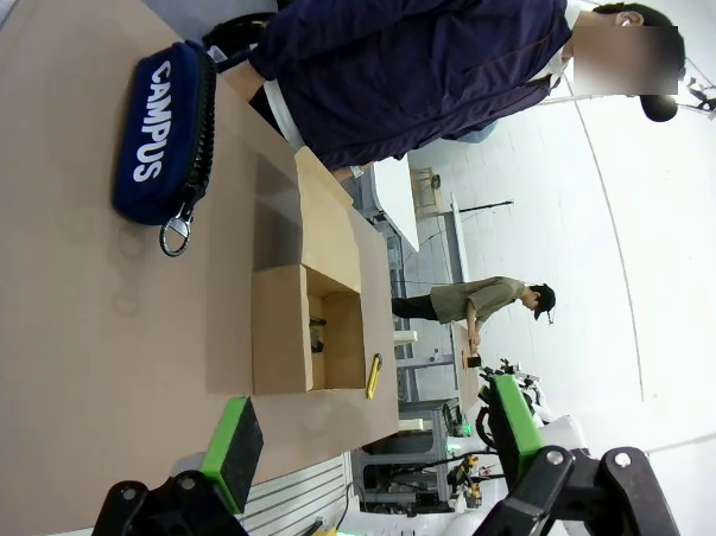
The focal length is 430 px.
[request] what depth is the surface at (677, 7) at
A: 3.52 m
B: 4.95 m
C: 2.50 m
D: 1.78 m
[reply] A: 3.52 m
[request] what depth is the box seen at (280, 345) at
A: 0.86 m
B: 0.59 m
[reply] B: 0.59 m
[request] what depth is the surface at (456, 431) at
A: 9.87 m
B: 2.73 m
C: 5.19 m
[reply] B: 2.73 m
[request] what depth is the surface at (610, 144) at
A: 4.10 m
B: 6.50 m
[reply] A: 4.10 m
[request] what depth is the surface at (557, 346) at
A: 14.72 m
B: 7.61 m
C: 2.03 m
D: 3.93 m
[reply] D: 3.93 m
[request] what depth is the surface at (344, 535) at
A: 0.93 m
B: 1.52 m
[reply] A: 0.93 m
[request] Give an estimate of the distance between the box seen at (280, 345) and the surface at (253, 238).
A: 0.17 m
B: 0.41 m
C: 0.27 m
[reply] A: 0.17 m
